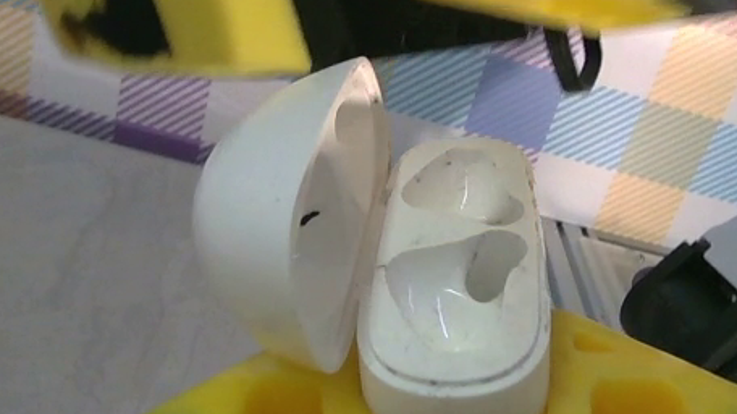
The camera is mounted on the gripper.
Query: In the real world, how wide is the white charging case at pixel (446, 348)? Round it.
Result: About 4cm.
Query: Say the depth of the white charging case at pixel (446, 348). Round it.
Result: The white charging case at pixel (446, 348) sits about 6cm away.
